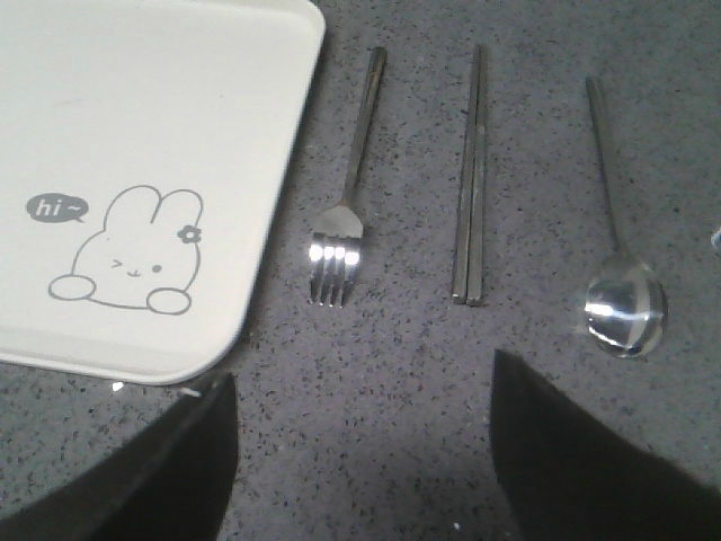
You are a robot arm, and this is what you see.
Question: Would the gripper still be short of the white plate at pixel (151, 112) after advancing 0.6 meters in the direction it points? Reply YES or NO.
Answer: NO

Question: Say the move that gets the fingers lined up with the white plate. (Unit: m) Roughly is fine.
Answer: left 0.12, up 0.04

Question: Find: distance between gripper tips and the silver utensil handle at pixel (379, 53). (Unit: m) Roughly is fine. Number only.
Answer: 0.29

